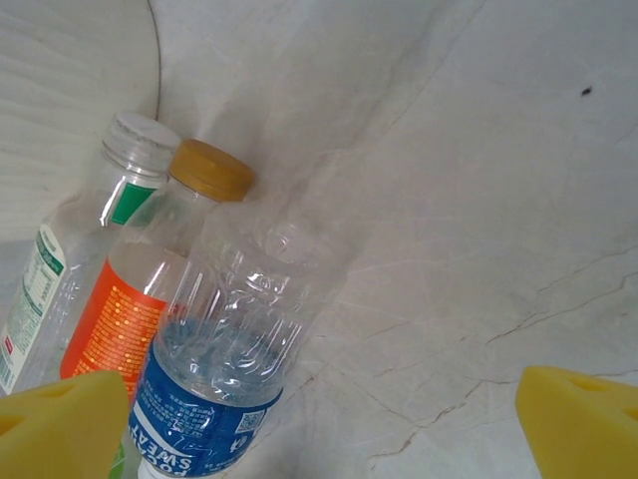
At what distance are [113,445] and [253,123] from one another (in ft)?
0.566

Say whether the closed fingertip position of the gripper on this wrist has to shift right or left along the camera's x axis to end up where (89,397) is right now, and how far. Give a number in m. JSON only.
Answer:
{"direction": "left", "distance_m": 0.047}

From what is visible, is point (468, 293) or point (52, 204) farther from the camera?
point (52, 204)

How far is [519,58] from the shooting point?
5.70 inches

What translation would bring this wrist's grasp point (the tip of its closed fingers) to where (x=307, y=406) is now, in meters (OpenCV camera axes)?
(-0.005, 0.050, 0.108)

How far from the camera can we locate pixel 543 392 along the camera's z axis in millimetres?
83

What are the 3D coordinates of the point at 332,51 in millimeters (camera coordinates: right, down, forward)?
(9, -92, 189)

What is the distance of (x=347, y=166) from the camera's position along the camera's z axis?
7.31 inches

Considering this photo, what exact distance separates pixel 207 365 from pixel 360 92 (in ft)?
0.457

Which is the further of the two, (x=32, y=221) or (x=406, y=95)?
(x=32, y=221)

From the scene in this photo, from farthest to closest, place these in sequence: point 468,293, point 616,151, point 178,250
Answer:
point 178,250 → point 468,293 → point 616,151

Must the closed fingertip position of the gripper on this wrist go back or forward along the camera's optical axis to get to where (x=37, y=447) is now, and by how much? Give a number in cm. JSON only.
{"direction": "back", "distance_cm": 2.7}

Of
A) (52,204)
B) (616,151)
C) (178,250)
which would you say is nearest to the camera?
(616,151)

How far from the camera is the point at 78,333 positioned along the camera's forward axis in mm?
210

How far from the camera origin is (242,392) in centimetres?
16.9

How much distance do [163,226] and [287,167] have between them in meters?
0.072

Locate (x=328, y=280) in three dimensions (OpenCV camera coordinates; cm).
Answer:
(0.7, 2.0, 19.3)

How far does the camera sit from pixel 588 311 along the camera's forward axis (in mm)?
134

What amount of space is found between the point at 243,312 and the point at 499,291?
0.327 ft

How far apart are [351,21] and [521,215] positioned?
0.117m

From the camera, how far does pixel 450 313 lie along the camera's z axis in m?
0.160

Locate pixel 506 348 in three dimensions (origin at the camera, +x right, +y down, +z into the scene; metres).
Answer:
(0.074, 0.041, 0.149)

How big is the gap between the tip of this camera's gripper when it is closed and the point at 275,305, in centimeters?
6.5

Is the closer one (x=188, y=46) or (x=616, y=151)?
(x=616, y=151)

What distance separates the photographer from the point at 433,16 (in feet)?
0.532

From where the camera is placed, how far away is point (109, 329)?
19.6 cm

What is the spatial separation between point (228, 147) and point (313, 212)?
72mm
